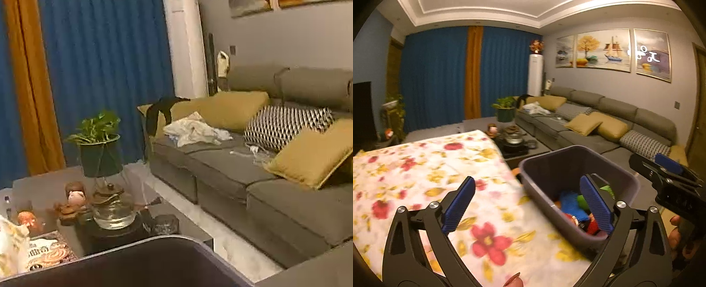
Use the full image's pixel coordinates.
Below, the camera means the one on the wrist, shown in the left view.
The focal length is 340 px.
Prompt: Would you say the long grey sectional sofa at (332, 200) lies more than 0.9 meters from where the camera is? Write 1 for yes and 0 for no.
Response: 1

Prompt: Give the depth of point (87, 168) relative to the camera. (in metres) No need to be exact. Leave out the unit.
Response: 1.4

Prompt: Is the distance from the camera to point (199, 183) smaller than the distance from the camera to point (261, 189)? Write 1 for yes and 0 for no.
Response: 0

